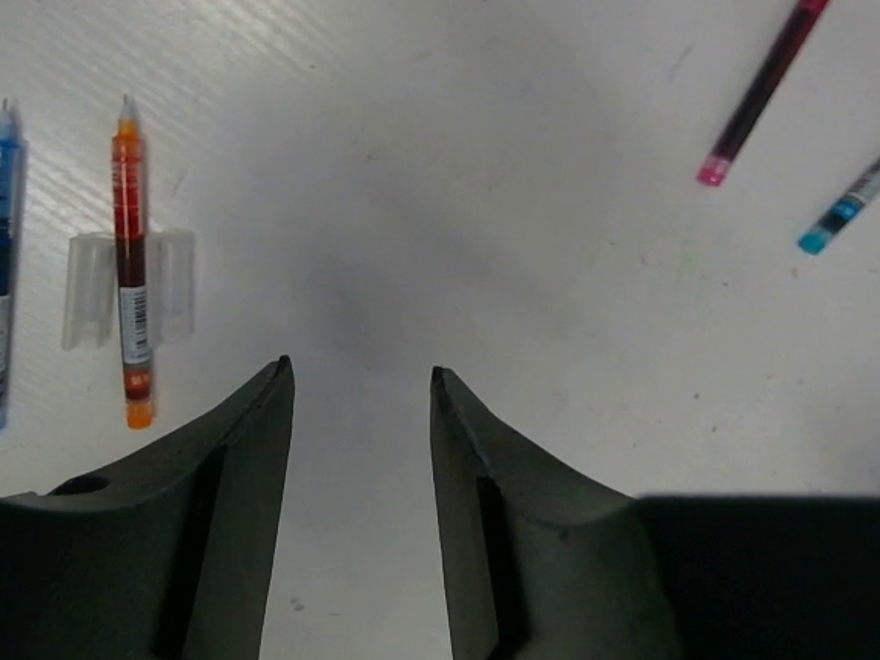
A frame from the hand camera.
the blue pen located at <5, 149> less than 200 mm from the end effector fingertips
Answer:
Yes
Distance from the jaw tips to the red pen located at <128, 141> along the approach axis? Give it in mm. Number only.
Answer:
90
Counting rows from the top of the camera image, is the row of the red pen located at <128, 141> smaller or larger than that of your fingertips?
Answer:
Smaller
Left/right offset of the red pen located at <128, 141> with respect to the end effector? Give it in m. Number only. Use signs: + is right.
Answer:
-0.083
